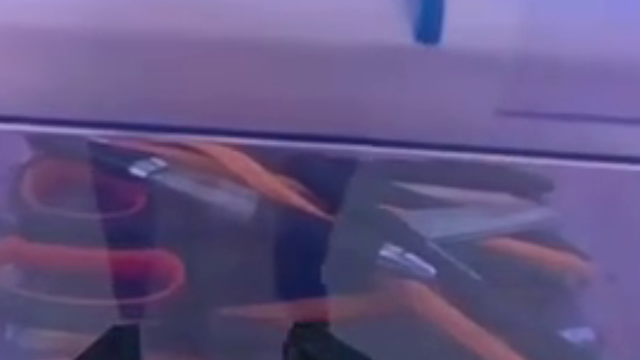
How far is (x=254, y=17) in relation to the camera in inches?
3.52

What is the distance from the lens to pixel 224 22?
3.50 inches

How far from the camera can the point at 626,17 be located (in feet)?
0.319

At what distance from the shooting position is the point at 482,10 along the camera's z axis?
93mm

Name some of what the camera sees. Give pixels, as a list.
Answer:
- red scissors (74,242)
